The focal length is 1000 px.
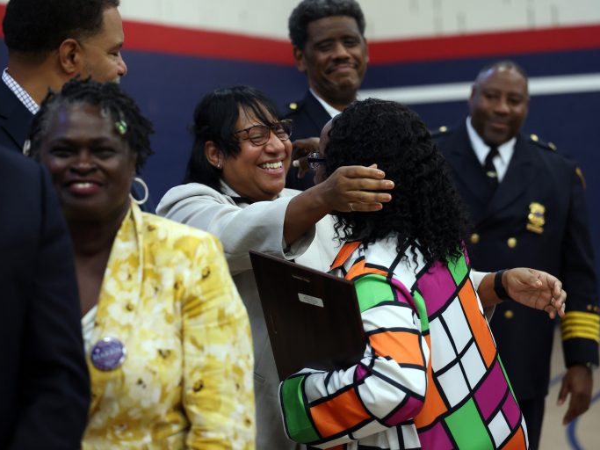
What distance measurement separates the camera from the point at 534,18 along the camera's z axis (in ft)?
29.3

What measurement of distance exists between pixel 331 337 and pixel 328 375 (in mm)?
80

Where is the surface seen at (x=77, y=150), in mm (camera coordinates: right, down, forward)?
(-419, -140, 1891)

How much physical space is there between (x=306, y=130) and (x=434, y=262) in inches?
57.7

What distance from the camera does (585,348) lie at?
3.87m

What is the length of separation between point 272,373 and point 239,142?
0.62m

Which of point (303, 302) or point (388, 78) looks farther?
point (388, 78)

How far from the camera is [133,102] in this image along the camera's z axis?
201cm

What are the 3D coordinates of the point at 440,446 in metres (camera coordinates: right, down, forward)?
(0.29, 0.46, 2.07)

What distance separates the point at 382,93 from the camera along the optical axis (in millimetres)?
9246

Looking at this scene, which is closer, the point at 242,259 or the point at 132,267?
the point at 132,267

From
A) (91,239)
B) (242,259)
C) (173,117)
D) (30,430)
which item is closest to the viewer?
(30,430)

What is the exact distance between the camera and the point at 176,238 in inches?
73.0

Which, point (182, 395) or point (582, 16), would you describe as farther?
point (582, 16)

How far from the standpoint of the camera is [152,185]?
7545 millimetres

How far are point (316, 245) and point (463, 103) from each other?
6.69 m

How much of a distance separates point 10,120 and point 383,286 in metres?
1.10

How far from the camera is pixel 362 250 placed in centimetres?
214

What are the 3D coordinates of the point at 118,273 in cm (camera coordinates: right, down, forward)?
(-33, 9, 182)

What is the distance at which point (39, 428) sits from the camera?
1590 mm

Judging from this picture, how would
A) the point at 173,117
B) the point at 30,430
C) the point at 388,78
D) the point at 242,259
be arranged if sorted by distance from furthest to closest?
1. the point at 388,78
2. the point at 173,117
3. the point at 242,259
4. the point at 30,430

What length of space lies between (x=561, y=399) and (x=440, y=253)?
6.62 ft

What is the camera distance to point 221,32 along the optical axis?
8167 millimetres
